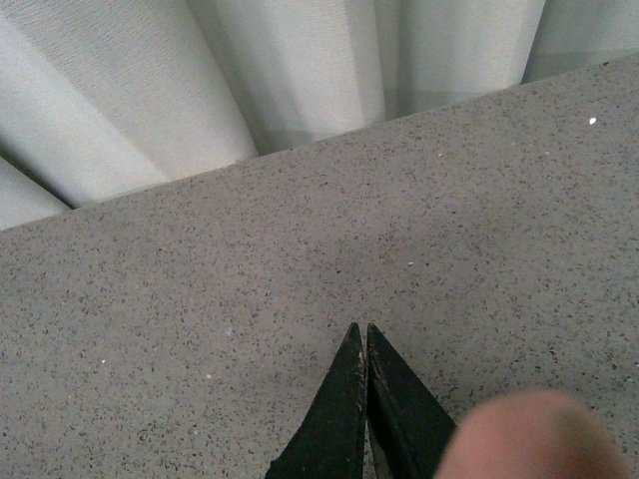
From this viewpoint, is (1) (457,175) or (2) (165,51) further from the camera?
(1) (457,175)

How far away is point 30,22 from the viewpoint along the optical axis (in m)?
0.188

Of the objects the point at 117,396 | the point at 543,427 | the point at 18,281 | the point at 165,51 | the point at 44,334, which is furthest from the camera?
the point at 18,281

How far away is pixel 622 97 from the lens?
0.271 meters

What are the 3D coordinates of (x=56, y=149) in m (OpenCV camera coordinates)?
(-0.196, -0.071, 0.293)

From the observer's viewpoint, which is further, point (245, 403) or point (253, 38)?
point (253, 38)

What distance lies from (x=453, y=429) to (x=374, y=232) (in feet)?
0.670

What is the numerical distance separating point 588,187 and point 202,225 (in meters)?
0.263

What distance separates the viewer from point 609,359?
0.679 ft

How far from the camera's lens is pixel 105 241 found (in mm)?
308

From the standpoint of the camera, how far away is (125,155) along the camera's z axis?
0.290 metres

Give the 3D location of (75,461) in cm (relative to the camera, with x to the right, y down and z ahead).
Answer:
(-14.9, 13.3, 24.1)

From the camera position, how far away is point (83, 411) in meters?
0.253

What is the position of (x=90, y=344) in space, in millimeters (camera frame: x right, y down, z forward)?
(-159, 69, 273)

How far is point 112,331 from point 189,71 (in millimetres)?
182

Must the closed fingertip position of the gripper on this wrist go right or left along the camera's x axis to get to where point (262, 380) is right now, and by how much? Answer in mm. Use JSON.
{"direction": "left", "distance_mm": 43}

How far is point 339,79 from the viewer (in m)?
0.267

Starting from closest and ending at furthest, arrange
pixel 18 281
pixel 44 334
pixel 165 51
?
pixel 165 51, pixel 44 334, pixel 18 281

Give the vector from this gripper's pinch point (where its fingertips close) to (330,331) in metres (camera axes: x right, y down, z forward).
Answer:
(-0.001, 0.031, 0.142)

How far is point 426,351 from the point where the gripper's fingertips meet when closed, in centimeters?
14.2

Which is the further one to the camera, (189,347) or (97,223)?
(97,223)

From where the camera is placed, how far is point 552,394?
0.206m

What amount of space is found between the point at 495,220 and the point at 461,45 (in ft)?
0.435

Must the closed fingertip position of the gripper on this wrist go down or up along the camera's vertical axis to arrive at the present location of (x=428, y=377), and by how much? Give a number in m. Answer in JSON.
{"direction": "down", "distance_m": 0.052}

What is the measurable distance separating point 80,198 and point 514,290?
1.122ft

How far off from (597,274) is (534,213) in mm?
50

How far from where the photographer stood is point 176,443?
0.764 ft
